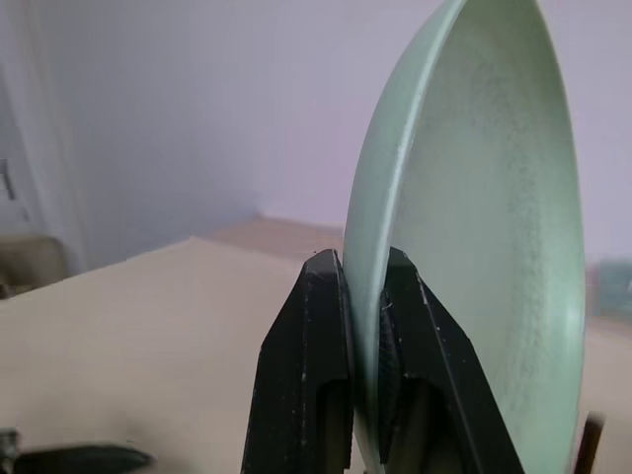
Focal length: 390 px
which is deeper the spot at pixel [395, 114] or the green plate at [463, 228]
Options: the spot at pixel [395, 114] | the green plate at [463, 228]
the green plate at [463, 228]

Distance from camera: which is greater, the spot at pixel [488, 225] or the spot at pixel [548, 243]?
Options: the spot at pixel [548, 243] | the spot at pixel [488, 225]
the spot at pixel [548, 243]

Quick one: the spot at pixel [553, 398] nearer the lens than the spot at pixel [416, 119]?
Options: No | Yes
No

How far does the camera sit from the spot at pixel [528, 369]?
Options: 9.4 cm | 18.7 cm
18.7 cm

